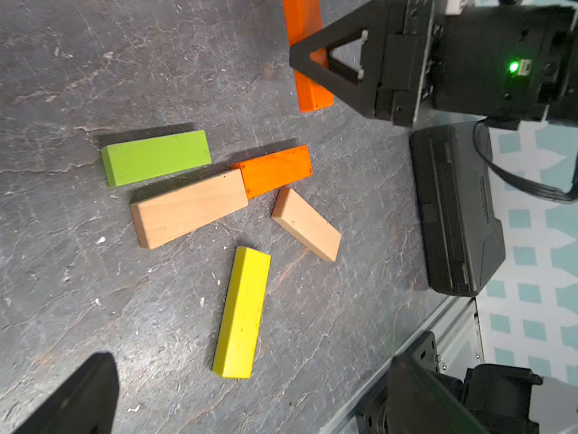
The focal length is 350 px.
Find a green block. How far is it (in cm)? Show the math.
Position in the image: (142, 160)
Endpoints: (152, 138), (160, 175)
Span in the image = sqrt((160 - 152)^2 + (175 - 138)^2) = 38 px
Physical span: about 2.4 cm
Distance = focal length * physical span / span in the image = 350 * 2.4 / 38 = 22.1 cm
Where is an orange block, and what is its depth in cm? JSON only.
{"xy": [274, 170], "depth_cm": 30.9}
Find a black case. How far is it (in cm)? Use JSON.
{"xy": [462, 229], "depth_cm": 48.5}
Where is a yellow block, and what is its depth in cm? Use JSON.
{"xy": [250, 271], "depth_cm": 28.1}
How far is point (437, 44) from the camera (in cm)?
19.7
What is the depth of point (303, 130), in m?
0.361
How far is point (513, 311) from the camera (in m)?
0.610
